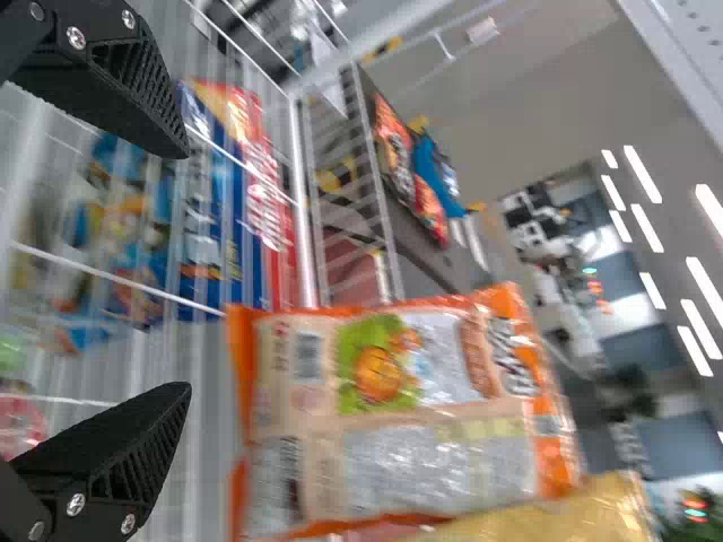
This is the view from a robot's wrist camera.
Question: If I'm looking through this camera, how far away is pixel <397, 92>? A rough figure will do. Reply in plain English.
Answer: Pixel <397, 92> is at a depth of 200 centimeters.

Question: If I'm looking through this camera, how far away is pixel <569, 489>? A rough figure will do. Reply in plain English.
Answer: Pixel <569, 489> is at a depth of 26 centimeters.

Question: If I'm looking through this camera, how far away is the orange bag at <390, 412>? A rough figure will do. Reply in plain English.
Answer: The orange bag at <390, 412> is at a depth of 27 centimeters.

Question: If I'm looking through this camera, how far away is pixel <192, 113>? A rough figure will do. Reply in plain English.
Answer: Pixel <192, 113> is at a depth of 44 centimeters.

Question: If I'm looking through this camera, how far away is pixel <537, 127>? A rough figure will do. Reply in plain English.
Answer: Pixel <537, 127> is at a depth of 202 centimeters.

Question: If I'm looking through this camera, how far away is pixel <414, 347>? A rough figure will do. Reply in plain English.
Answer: Pixel <414, 347> is at a depth of 29 centimeters.

